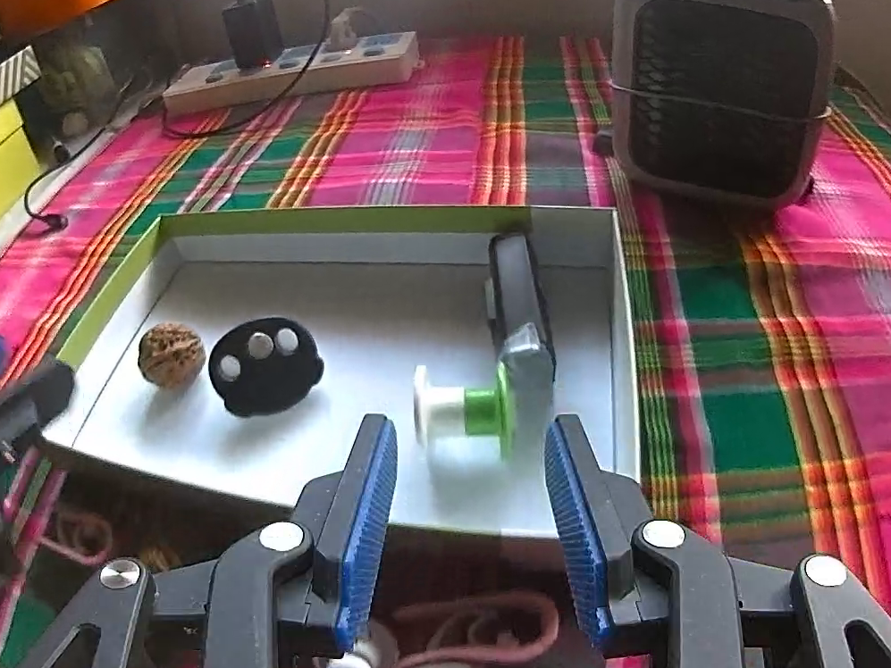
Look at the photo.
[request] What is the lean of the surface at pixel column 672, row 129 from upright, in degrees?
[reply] 5
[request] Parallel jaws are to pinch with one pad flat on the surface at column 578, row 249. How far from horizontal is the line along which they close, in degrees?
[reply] 2
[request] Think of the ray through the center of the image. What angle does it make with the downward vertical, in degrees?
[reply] 42
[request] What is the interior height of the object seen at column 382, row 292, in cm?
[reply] 3.1
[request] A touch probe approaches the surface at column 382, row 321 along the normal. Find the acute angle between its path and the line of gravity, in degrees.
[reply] 2
